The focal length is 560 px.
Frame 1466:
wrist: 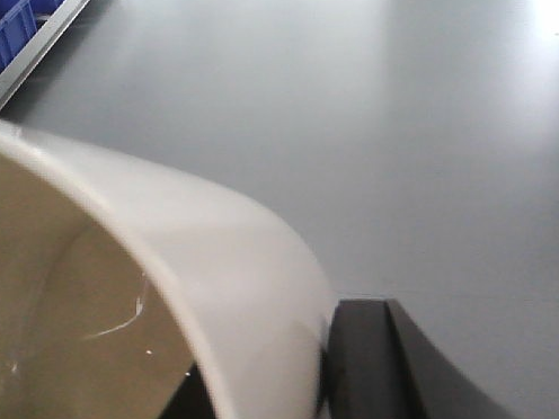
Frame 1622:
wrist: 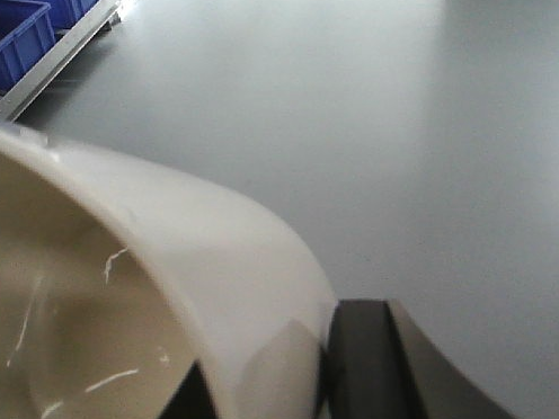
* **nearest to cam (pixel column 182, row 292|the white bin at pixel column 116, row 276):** pixel column 182, row 292
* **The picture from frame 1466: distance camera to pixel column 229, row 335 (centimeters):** 8
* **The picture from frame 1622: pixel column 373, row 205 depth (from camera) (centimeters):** 153
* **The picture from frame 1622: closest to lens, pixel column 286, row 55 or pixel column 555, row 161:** pixel column 555, row 161
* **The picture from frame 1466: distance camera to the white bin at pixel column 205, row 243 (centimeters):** 9
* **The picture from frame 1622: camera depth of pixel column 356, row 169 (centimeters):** 165
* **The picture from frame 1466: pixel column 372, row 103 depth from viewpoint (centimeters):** 185
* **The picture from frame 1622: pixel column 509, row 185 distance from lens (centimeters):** 148
